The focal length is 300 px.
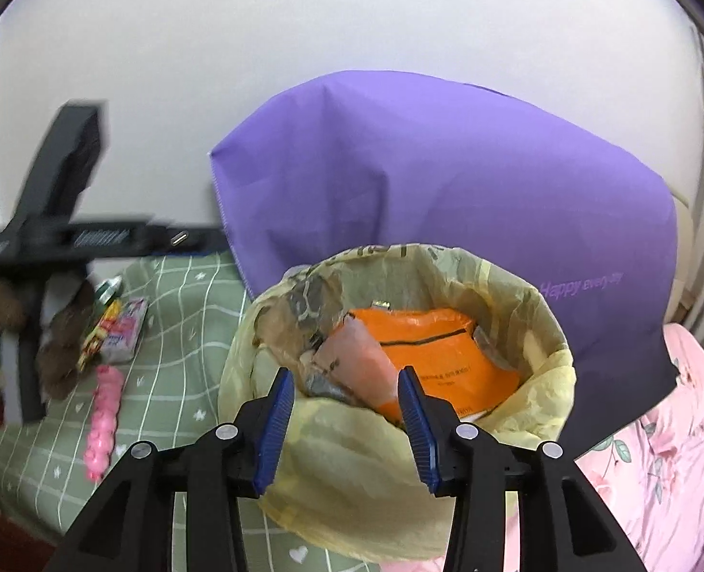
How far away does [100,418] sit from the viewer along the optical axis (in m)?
0.212

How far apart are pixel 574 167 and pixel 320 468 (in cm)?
49.7

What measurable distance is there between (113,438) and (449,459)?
339 millimetres

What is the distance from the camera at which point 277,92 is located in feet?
1.069

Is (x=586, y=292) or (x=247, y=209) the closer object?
(x=247, y=209)

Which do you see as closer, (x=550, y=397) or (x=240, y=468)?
(x=240, y=468)

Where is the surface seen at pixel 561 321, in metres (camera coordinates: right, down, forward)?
(0.364, 0.056, 0.424)

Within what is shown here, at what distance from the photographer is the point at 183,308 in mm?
340

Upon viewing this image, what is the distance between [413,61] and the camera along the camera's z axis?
329 mm

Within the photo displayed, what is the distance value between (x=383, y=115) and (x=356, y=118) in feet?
0.098

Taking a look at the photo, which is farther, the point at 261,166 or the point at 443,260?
the point at 261,166

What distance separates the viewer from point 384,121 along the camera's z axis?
11.62 inches

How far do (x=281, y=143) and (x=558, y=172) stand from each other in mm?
377

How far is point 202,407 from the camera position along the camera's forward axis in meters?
0.274

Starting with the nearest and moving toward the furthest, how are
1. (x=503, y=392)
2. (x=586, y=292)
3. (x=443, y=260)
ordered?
(x=503, y=392), (x=443, y=260), (x=586, y=292)

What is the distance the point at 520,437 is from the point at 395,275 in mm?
175

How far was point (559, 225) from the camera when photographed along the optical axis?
347 millimetres

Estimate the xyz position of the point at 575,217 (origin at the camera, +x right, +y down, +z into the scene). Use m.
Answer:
(0.340, -0.108, 0.351)

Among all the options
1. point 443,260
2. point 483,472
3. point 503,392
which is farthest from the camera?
point 443,260

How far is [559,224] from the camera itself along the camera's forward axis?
346 mm

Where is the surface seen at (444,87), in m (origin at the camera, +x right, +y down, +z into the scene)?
(0.126, -0.267, 0.323)

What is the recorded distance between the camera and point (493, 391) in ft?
0.642

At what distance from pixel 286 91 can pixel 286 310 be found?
0.276 m
